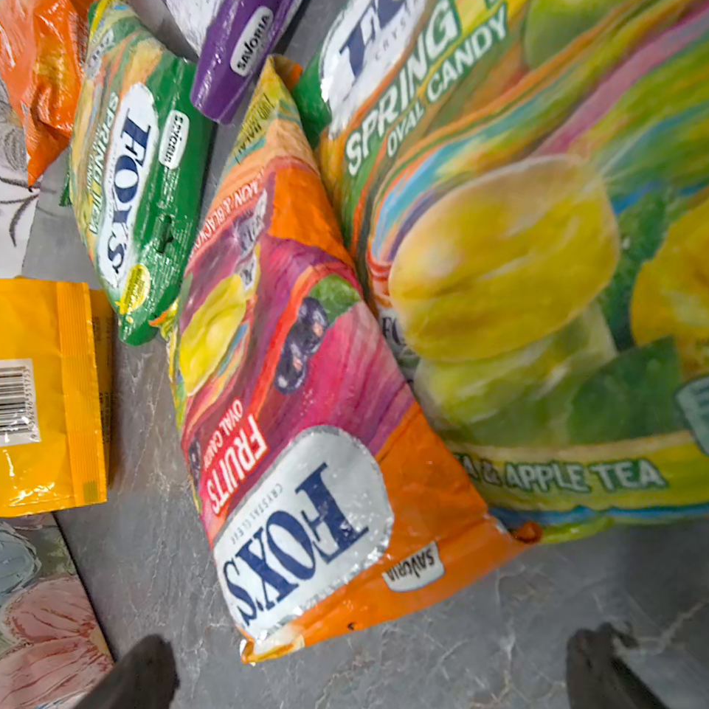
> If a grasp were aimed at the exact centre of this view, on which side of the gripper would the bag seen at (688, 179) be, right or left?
Right.
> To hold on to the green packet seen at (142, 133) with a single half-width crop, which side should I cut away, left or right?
Right.
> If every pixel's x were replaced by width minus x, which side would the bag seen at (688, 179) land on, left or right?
Left.
